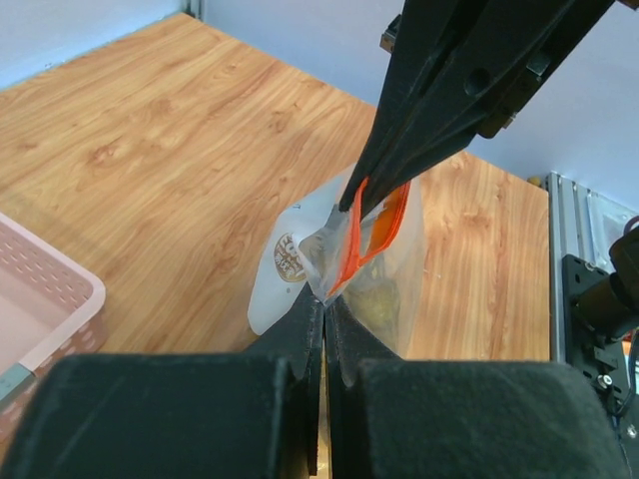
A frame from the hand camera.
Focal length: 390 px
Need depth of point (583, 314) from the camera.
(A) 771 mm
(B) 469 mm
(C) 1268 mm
B
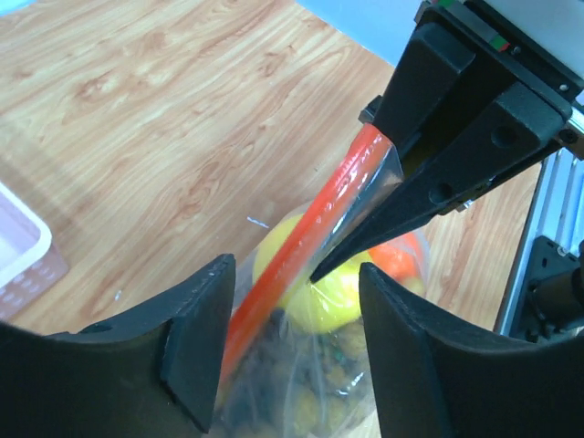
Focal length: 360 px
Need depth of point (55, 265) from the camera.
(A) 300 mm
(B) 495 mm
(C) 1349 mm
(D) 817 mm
A
